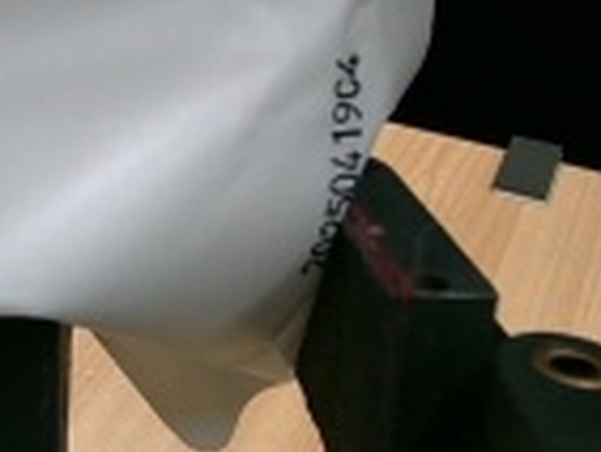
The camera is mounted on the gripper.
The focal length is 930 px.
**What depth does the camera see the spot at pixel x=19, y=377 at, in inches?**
2.9 in

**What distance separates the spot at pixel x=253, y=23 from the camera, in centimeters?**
7.4 cm

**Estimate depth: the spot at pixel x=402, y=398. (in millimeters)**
78 mm

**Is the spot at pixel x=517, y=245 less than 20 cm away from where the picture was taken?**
nope

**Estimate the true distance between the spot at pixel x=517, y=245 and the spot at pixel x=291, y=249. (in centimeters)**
28.6 cm

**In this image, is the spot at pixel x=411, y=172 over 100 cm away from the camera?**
nope

